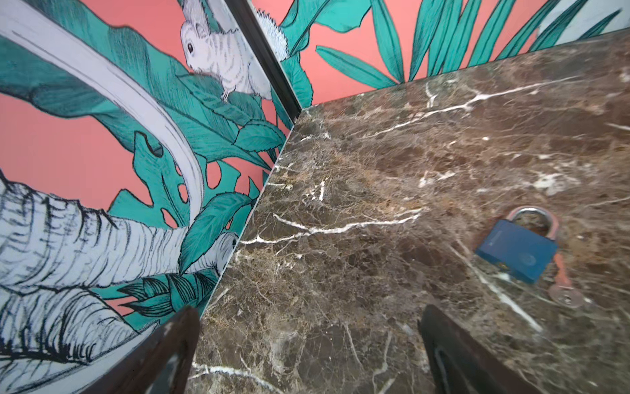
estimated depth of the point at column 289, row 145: 49.2 cm
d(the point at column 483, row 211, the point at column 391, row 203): 9.8 cm
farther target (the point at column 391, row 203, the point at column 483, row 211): the point at column 391, row 203
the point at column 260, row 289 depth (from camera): 31.4 cm
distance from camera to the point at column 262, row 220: 39.0 cm
